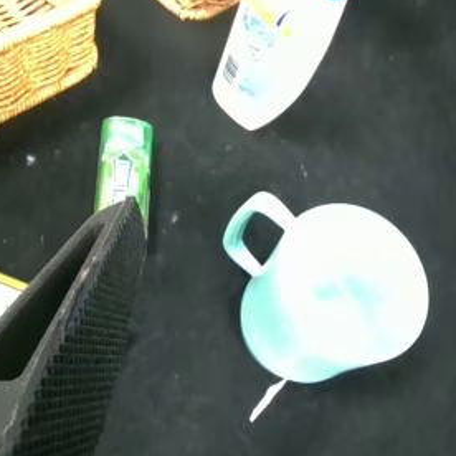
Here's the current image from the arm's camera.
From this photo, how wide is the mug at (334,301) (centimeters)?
9.6
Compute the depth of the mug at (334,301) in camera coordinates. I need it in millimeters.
244
